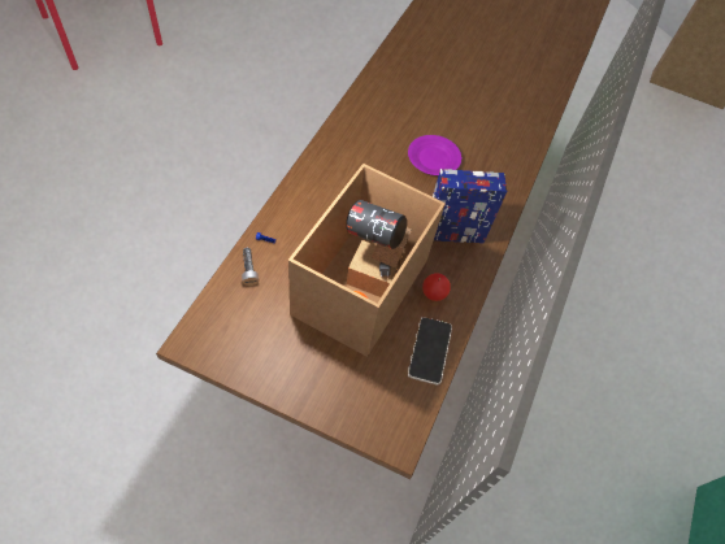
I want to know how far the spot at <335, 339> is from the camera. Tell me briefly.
Close to 1.32 meters.
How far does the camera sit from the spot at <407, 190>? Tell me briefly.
Roughly 1.30 meters.
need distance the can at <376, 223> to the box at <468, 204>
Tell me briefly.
Around 0.27 meters.
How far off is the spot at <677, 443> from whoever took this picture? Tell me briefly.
Around 1.97 meters.
